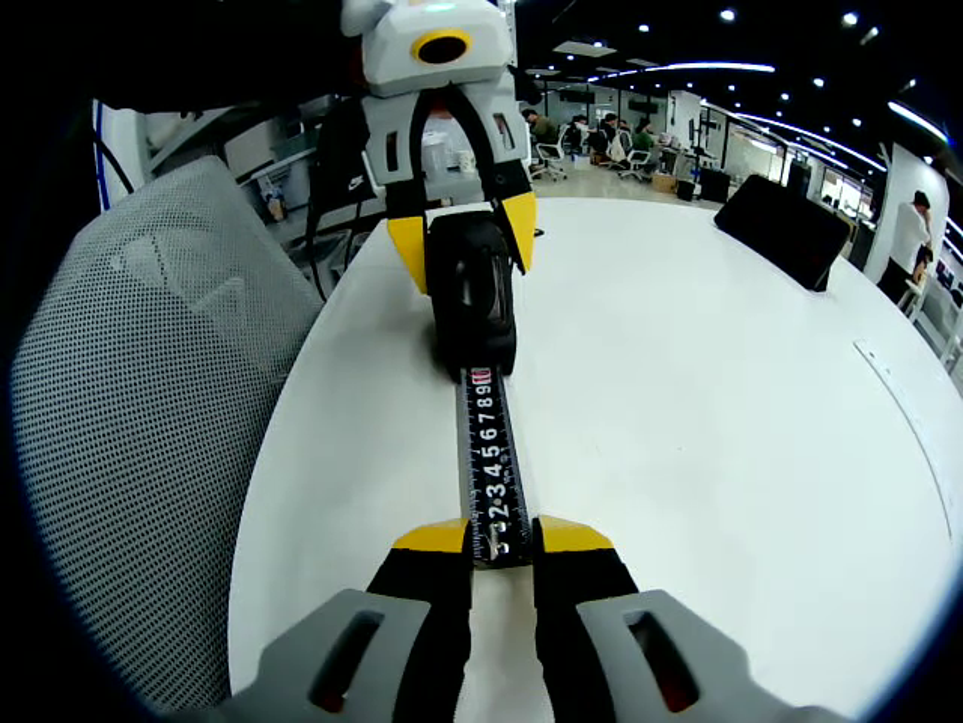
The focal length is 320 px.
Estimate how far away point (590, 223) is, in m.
0.392
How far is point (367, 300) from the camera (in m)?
0.274
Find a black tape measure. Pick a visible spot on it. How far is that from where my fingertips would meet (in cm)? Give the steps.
Where the fingertips would meet: pixel (502, 515), depth ≈ 12.5 cm
Black tape measure: pixel (500, 523), depth ≈ 11.5 cm
Ahead = object depth − fingertip depth = 11.5 − 12.5 = -1.0 cm
Right of the fingertips ≈ -0.1 cm
Down from the fingertips ≈ -0.2 cm
Distance = √(ahead² + right² + down²) = √((-1.0)² + (-0.1)² + (-0.2)²) = 1.0 cm
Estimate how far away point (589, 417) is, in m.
0.165
